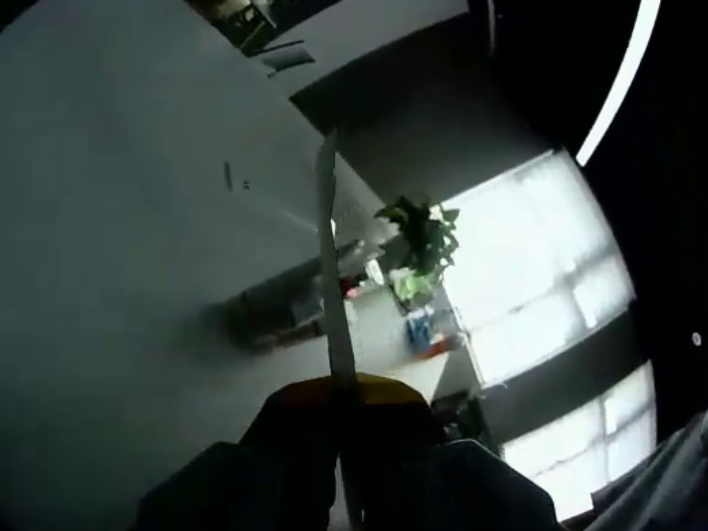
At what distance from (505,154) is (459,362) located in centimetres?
202.6

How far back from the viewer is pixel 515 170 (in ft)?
7.75

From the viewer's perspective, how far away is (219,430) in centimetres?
22.2

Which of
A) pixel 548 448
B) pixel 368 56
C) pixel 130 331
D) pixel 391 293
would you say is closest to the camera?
pixel 130 331

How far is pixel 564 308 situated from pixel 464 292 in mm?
999

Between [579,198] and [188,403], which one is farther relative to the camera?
[579,198]

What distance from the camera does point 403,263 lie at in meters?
1.14

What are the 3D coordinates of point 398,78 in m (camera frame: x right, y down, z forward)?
(0.522, -2.125, 2.775)

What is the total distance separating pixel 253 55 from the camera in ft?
3.80

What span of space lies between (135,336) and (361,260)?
22.6 cm

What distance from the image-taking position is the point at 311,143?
94.5 cm

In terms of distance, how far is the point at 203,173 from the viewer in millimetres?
355

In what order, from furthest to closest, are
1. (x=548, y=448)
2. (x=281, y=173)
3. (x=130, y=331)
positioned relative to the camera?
(x=548, y=448), (x=281, y=173), (x=130, y=331)

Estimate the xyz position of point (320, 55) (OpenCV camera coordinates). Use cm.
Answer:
(-30.7, -196.6, 217.7)

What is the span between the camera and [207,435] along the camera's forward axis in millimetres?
208

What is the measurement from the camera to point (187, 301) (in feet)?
0.85

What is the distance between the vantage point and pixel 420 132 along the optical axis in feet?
8.79

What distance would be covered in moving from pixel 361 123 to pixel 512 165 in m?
1.66

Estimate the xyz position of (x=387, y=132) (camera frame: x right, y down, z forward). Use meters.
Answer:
(0.357, -1.383, 2.785)

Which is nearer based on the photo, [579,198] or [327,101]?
[579,198]

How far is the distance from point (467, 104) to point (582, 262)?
1976 millimetres

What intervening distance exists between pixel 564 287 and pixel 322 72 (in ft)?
10.20

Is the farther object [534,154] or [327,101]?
[327,101]
